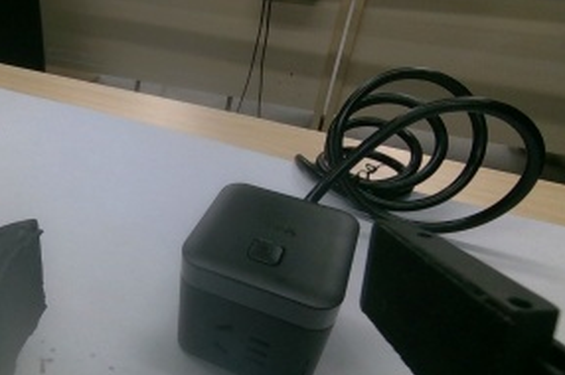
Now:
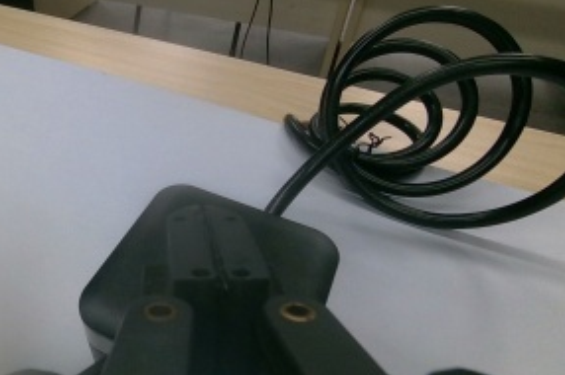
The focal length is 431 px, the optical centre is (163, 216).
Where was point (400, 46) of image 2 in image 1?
[384, 98]
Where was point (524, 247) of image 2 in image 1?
[495, 249]
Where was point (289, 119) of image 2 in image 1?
[299, 157]
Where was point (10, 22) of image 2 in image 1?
[51, 85]
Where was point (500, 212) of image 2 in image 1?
[471, 218]
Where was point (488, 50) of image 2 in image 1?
[455, 122]
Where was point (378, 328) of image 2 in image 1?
hidden
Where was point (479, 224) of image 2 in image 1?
[456, 228]
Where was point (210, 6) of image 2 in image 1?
[204, 82]
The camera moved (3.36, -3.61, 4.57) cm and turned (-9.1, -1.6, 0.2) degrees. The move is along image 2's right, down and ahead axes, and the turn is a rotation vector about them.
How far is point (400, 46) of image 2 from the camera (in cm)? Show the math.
Match in image 1: (384, 98)
Lens distortion: small
With the camera's turn undone = (384, 98) rotated by (9.1, 1.6, -0.2) degrees = (413, 17)
Parallax in y = 17 - 46 = -29 px
Pixels from centre = 17 - 216 = -199 px
Depth = (focal length * move down - pixels from centre * move ahead) / parallax = (431 * (-3.61) - (-199) * 4.57) / (-29) = (-1555.91 - (-909.43)) / (-29) = -646.48 / (-29) = 22.3 cm
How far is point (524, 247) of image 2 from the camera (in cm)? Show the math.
Match in image 1: (495, 249)
Lens distortion: small
With the camera's turn undone = (495, 249) rotated by (9.1, 1.6, -0.2) degrees = (515, 179)
Parallax in y = 179 - 247 = -68 px
Pixels from centre = 179 - 216 = -37 px
Depth = (focal length * move down - pixels from centre * move ahead) / parallax = (431 * (-3.61) - (-37) * 4.57) / (-68) = (-1555.91 - (-169.09)) / (-68) = -1386.82 / (-68) = 20.4 cm
